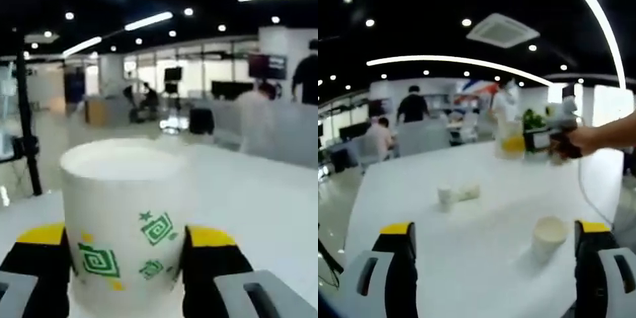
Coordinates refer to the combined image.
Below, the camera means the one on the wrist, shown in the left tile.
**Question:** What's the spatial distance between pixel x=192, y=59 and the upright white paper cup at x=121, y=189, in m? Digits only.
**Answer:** 5.97

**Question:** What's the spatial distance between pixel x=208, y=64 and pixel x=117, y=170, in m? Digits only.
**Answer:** 5.89

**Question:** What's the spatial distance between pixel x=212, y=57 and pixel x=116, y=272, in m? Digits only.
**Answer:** 5.89

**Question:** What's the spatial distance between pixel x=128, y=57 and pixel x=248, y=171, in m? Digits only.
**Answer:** 5.47

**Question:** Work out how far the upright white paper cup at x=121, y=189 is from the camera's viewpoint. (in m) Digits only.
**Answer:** 0.07

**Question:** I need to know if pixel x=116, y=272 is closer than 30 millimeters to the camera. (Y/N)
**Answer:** N

